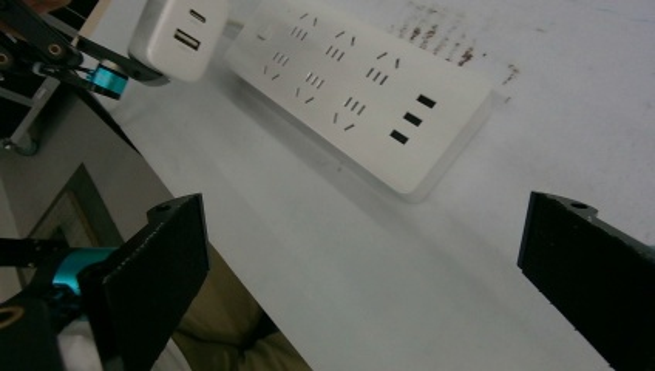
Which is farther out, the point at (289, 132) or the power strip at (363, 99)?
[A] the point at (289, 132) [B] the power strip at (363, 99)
A
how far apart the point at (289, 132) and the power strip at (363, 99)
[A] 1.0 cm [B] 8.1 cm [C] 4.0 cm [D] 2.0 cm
B
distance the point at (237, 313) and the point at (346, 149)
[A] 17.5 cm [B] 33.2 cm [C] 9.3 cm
B
